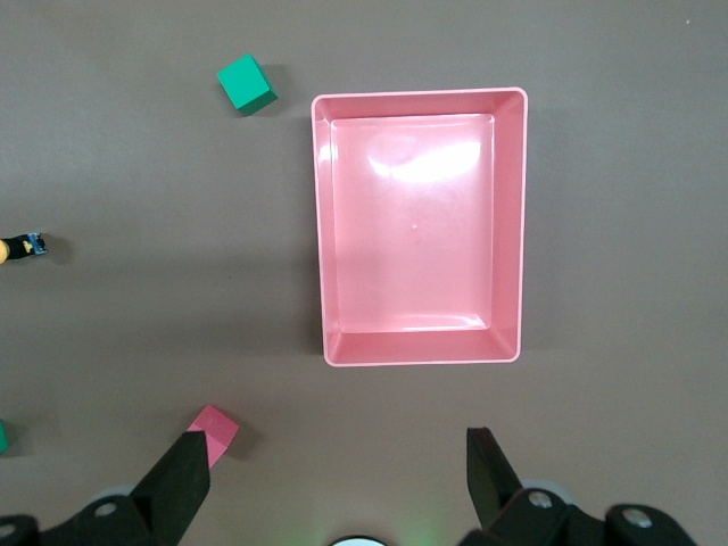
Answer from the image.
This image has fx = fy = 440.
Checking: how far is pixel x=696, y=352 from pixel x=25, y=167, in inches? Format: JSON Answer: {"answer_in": 38.5}
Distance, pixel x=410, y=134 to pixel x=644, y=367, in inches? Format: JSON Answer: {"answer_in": 18.7}
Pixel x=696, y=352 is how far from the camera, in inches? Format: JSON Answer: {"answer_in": 24.6}
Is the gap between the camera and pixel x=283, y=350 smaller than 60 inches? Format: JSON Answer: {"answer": true}
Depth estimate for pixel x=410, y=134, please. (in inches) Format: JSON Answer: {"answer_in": 22.7}
